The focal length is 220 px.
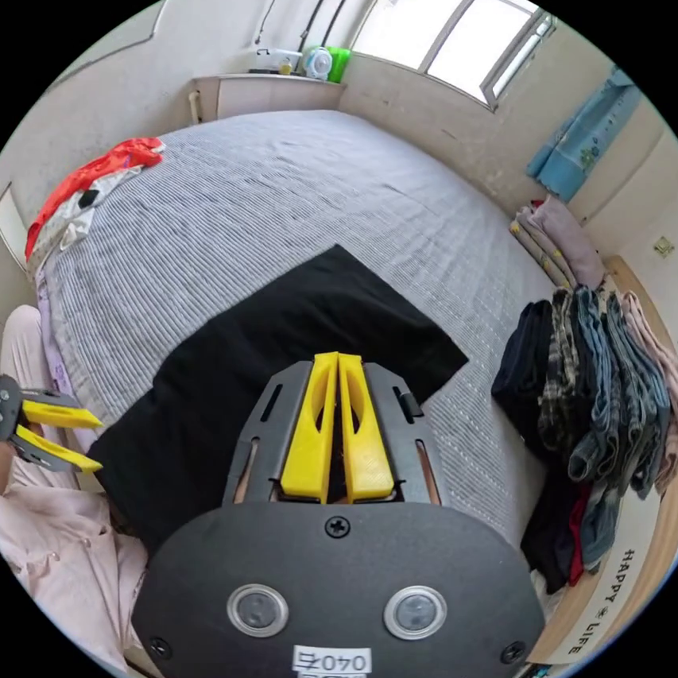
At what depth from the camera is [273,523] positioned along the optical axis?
0.041 meters

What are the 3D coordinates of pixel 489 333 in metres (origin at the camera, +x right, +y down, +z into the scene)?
(0.363, -0.018, 0.468)

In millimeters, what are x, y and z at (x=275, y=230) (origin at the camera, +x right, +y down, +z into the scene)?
(-128, -220, 411)

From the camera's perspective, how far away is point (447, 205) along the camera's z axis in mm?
763

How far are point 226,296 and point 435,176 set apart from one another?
1.194m

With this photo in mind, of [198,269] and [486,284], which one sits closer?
[198,269]

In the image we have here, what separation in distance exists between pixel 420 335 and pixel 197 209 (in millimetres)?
511

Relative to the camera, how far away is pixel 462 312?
46.7cm

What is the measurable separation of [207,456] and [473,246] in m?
0.880

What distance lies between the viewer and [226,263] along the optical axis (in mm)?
342

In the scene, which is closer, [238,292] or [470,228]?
[238,292]

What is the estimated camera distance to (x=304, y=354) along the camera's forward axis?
24.4cm

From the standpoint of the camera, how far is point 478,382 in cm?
38.8

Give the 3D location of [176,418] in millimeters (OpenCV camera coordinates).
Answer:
(-178, 84, 197)

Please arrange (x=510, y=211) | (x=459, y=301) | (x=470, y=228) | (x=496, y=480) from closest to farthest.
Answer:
(x=496, y=480) < (x=459, y=301) < (x=470, y=228) < (x=510, y=211)

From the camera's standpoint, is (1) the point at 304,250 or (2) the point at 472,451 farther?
(1) the point at 304,250

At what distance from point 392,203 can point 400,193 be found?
0.117 m

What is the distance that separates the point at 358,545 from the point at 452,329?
0.462m

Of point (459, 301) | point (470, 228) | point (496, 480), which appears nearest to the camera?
point (496, 480)

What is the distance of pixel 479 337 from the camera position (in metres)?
0.450

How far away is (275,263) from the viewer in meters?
0.372

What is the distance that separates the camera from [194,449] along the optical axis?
0.614ft

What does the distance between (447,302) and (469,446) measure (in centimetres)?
30.6
